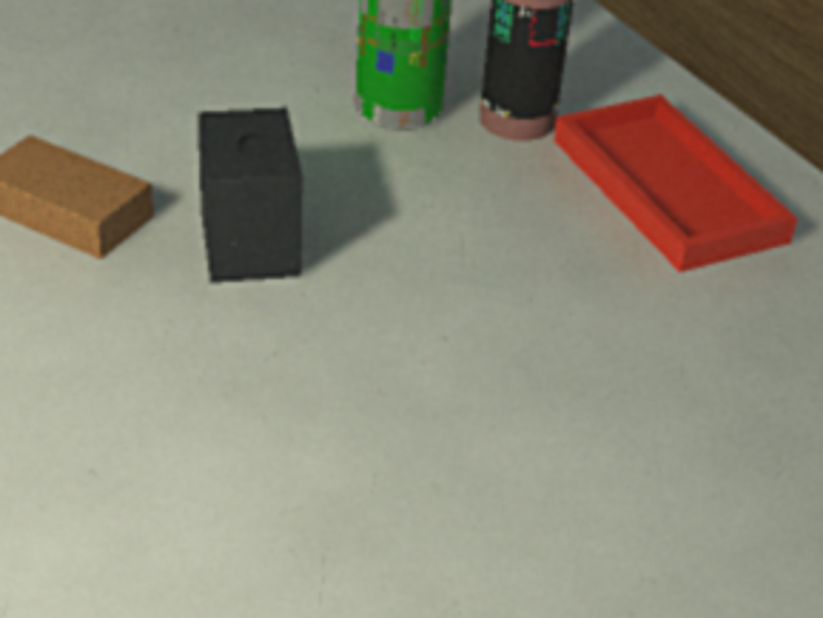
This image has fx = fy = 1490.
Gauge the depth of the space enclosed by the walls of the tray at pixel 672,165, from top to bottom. 0.4 inches.
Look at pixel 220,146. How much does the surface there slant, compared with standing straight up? 90°.
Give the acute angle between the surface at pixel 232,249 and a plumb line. 0°.
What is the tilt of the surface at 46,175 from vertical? 90°.
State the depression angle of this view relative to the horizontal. 39°.
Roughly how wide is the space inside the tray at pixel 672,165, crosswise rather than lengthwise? 2.3 inches.
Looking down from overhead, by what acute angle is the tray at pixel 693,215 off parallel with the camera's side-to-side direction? 65°.
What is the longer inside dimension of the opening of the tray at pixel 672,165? 4.8 inches.
